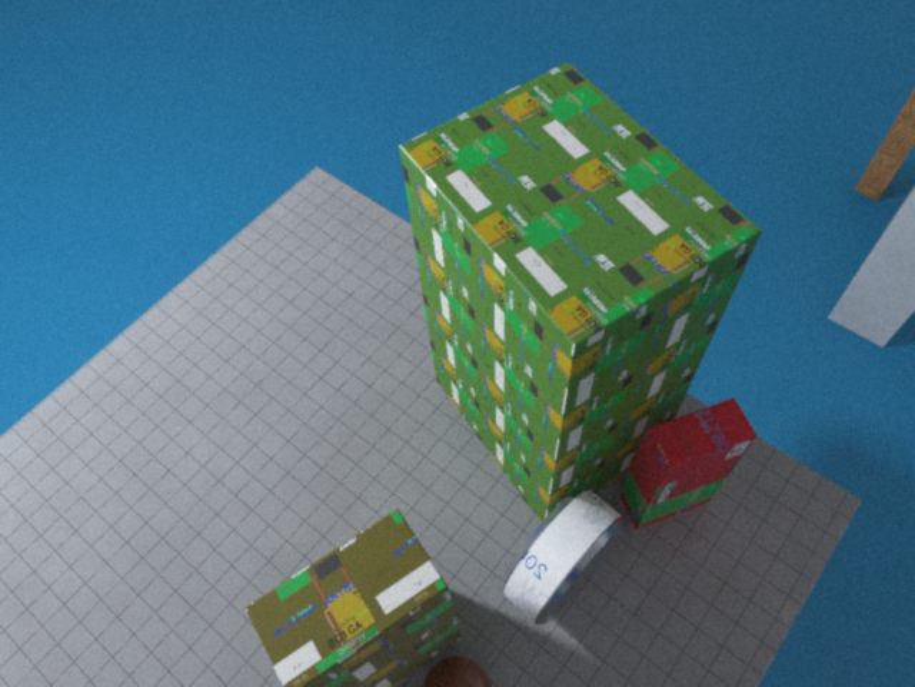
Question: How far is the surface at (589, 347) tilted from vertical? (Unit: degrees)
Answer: About 1°

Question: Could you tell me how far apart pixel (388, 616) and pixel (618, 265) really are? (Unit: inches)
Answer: About 7.7 inches

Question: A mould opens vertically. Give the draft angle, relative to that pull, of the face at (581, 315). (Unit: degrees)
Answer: About 90°

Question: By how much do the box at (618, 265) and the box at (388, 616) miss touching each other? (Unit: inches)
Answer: About 3.5 inches

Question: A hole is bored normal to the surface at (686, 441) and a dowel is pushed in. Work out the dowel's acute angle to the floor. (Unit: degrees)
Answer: About 90°

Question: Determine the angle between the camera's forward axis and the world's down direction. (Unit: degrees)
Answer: About 31°

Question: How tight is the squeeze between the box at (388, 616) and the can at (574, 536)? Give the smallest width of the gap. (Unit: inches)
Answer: About 1.3 inches

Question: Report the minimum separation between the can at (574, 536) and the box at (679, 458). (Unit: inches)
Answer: About 0.7 inches

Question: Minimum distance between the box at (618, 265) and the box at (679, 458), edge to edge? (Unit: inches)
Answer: About 0.5 inches

